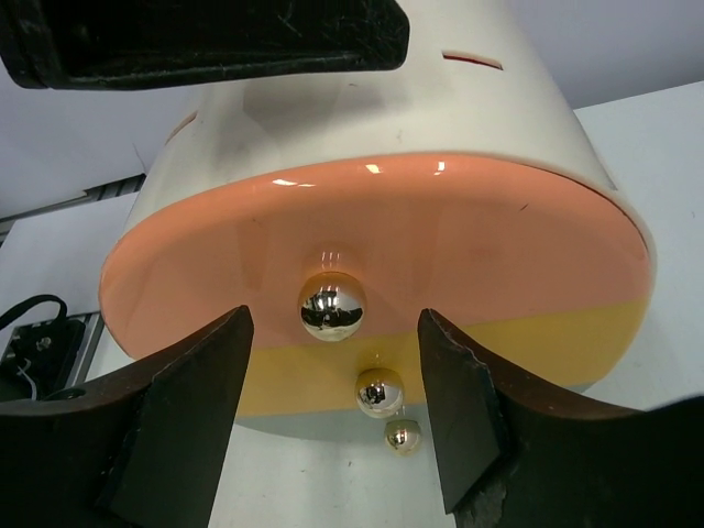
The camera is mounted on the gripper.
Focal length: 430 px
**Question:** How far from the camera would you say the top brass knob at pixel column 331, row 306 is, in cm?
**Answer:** 13.5 centimeters

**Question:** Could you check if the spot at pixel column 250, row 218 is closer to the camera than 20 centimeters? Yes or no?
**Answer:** yes

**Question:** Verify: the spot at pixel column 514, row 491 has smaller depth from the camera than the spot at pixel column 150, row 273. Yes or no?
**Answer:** yes

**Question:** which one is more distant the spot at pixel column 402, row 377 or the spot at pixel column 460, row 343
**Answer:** the spot at pixel column 402, row 377

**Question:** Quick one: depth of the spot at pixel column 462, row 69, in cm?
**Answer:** 14.3 centimeters

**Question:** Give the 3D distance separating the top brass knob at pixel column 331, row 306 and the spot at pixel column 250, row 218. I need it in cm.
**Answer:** 3.7 centimeters

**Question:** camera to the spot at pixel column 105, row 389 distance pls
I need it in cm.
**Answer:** 7.8 centimeters

